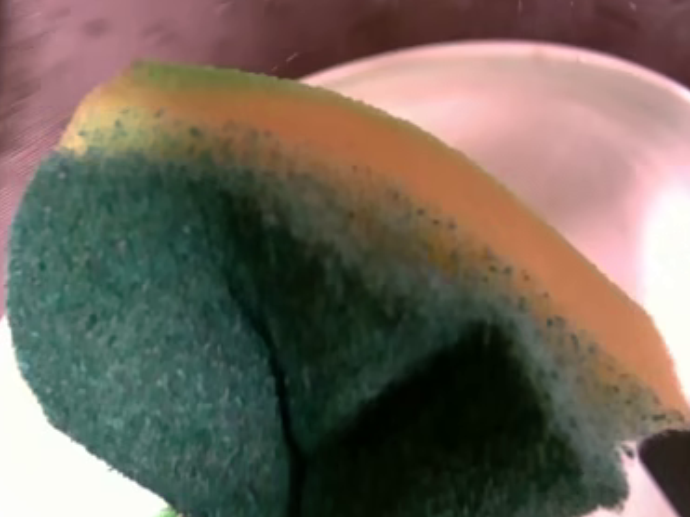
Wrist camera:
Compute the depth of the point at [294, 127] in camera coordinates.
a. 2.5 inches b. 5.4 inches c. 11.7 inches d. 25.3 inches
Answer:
a.
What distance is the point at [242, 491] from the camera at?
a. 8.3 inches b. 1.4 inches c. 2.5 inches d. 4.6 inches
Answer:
c.
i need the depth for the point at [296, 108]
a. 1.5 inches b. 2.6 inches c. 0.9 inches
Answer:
b.
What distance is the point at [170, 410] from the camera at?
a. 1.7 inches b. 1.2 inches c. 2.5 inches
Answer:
c.
